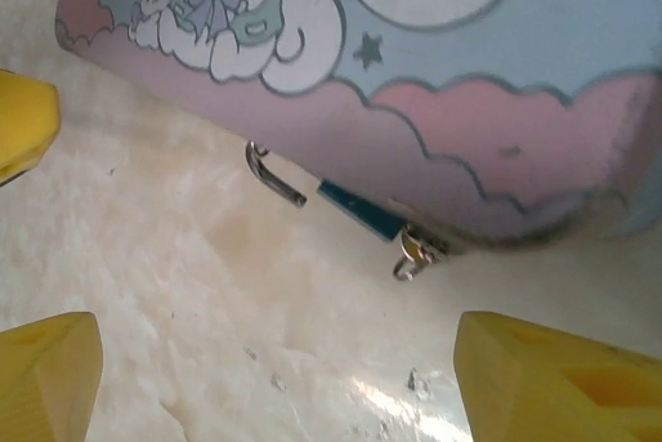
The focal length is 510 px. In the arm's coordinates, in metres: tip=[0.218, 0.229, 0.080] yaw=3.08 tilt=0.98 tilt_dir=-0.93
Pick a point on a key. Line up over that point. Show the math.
Key: at (417, 249)
Going straight down, the gripper lands at: (449, 312)
Error right in the picture: about -0.008 m
Error up in the picture: about 0.018 m
Picture right, in the arm's axes = (cos(yaw), sin(yaw)) = (cos(3.08), sin(3.08)) = (-0.998, 0.062)
Picture up, in the arm's axes = (-sin(yaw), cos(yaw)) = (-0.062, -0.998)
Move = error right * picture right + error up * picture up = -0.008 * (-0.998, 0.062) + 0.018 * (-0.062, -0.998) = (0.007, -0.018) m
New position = tip + move = (0.218, 0.229) + (0.007, -0.018) = (0.225, 0.211) m
Length of the move = sqrt(0.007^2 + (-0.018)^2) = 0.019 m
Lined up to begin with (within 0.02 m)? 0.019 < 0.02, so yes
